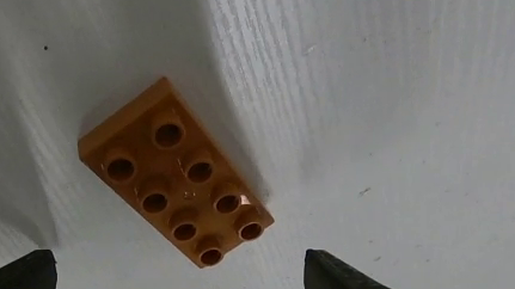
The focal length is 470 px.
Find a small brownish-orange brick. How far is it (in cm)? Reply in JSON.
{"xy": [152, 153], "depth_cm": 13.0}
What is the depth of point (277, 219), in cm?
17.3
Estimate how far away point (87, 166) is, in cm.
12.8
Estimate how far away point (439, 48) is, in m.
0.14
